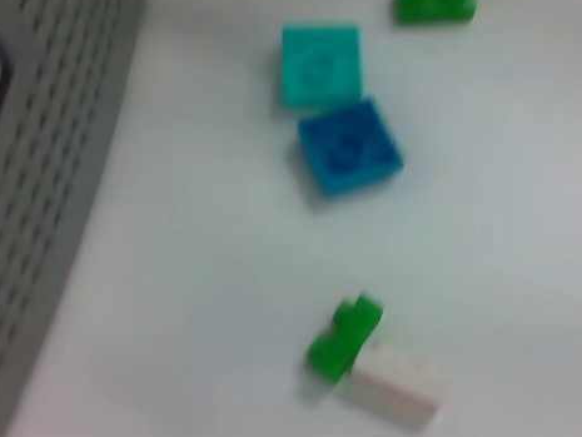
Depth estimate for point (298, 366), please. Report lengths in meters. -> 0.265 m.
Which lies at a shorter distance from the camera: point (150, 92) or point (167, 334)? -> Point (167, 334) sits closer.
Estimate the real-world distance between point (298, 366) and point (527, 416). Report lengths in meters. -> Just about 0.079 m.
Please report the distance between the lens and point (167, 391). Report lengths in meters. -> Close to 0.262 m.
Please tell me the depth of point (527, 416) as seen from the camera. Report lengths in meters. -> 0.258 m, roughly.
